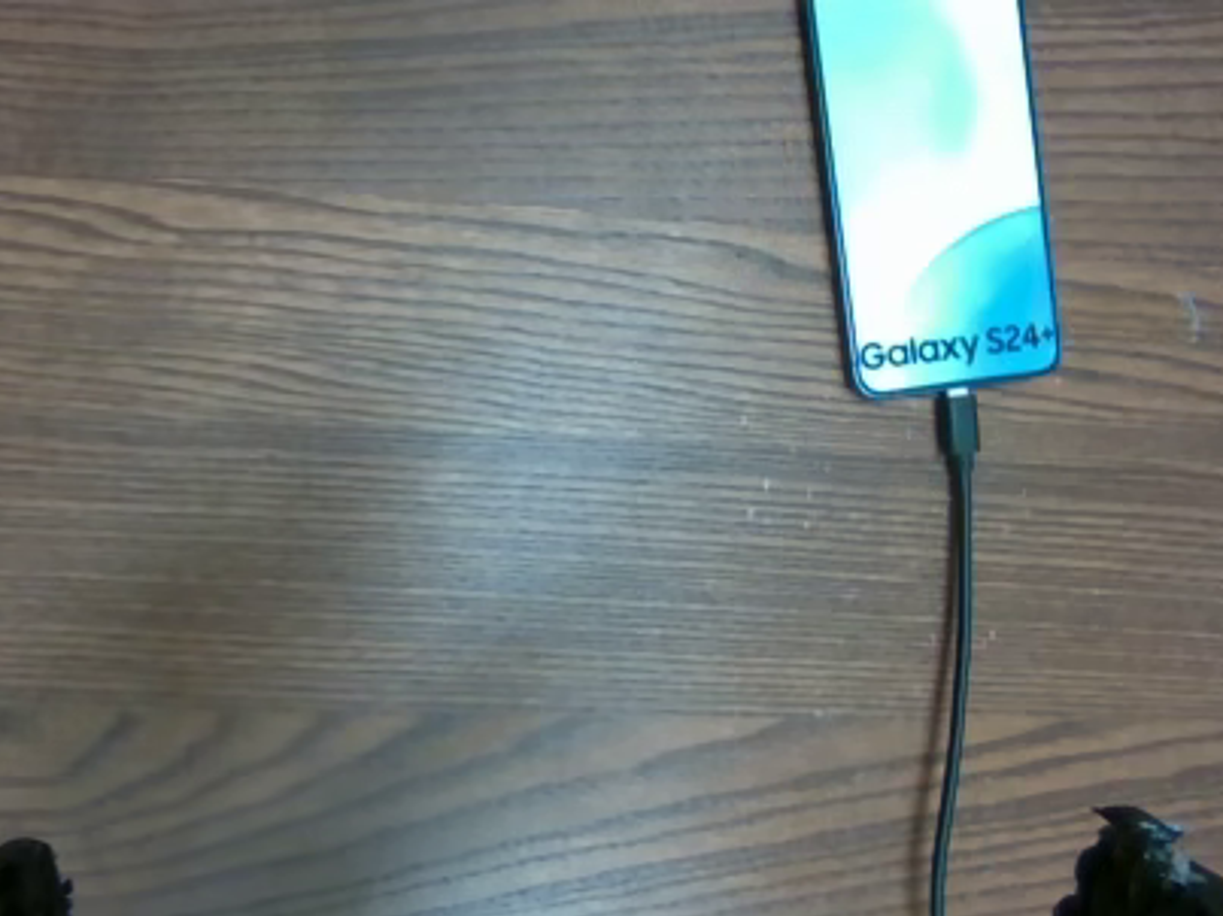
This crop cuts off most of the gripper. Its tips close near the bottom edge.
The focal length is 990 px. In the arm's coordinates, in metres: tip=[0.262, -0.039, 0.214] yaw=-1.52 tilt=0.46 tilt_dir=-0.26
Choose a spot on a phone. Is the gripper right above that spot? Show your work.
Phone: pixel (921, 65)
Going straight down, the gripper lands at: (432, 639)
Offset right in the image ≈ 0.158 m
Offset up in the image ≈ 0.193 m
Image right, in the arm's axes = (cos(yaw), sin(yaw)) = (cos(-1.52), sin(-1.52)) = (0.051, -0.999)
Image up, in the arm's axes = (-sin(yaw), cos(yaw)) = (0.999, 0.051)
Move = offset right · image right + offset up · image up = 0.158 · (0.051, -0.999) + 0.193 · (0.999, 0.051) = (0.201, -0.148) m
Goal = tip + move = (0.262, -0.039) + (0.201, -0.148) = (0.463, -0.187) m
Distance to move = √(0.201² + (-0.148)²) = 0.250 m
Lined up (within 0.02 m)? 0.250 ≥ 0.02, so no
